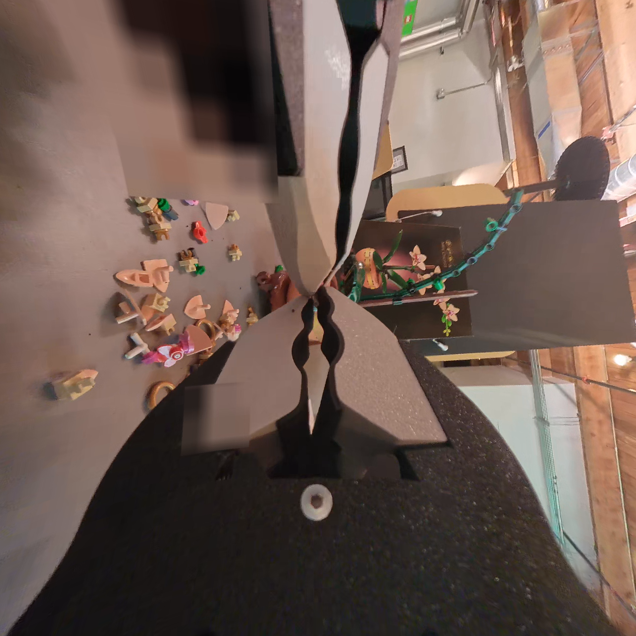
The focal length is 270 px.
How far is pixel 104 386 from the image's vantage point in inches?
4.71

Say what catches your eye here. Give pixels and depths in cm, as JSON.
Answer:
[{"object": "long green stem", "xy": [477, 253], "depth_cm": 22.2}]

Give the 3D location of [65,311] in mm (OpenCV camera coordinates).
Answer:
(-101, -2, 107)

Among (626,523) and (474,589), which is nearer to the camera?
(474,589)

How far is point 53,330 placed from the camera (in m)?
0.103

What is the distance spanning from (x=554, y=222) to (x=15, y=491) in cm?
75.0

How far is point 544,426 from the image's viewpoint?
390.8 centimetres

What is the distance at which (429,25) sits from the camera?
4.493 metres

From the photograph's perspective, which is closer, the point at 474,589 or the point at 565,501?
the point at 474,589

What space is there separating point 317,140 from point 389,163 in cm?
222.2

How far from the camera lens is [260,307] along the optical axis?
0.903 feet

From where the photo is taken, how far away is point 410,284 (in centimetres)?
25.9

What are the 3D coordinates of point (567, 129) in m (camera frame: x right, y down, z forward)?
(2.541, -1.919, 2.720)

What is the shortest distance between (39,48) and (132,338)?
0.122 meters

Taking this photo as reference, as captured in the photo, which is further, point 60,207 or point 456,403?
point 60,207

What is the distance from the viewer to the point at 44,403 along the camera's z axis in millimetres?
98

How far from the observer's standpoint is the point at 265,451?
6.7 cm

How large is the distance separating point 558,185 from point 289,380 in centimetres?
210.5
